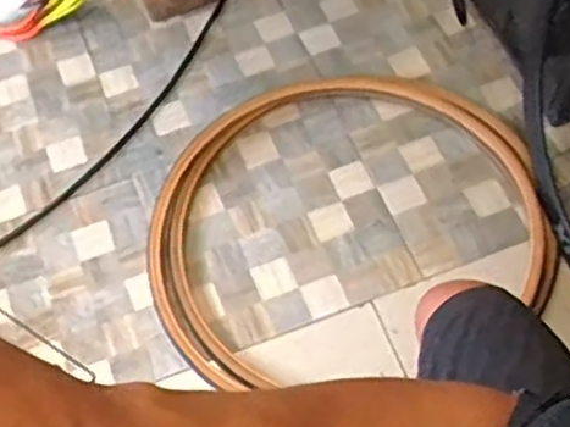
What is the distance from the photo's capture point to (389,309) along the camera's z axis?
1.273 m

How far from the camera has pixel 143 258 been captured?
4.526ft

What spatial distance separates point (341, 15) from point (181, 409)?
55.44 inches

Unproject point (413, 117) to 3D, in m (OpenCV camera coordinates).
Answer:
(0.229, -0.169, 1.449)

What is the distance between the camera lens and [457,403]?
1.295 ft

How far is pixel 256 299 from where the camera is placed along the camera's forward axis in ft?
4.275

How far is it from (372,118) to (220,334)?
494mm

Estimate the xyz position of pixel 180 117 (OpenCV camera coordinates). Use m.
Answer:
(-0.190, -0.172, 1.498)

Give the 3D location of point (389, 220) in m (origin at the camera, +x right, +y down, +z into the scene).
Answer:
(0.178, 0.013, 1.359)

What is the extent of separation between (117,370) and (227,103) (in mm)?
546

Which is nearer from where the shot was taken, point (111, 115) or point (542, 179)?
point (542, 179)

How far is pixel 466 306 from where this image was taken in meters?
0.748

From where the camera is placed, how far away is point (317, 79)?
1532 millimetres

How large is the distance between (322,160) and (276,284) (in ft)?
0.887

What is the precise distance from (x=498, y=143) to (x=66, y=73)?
2.755 feet

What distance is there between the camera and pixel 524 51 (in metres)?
1.422

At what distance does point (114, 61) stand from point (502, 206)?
2.649 ft

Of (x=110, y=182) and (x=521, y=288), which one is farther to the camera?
(x=110, y=182)

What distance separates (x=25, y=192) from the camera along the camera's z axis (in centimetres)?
144.8

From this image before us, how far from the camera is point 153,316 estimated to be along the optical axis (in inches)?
51.00

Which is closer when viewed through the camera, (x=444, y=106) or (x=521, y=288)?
(x=521, y=288)
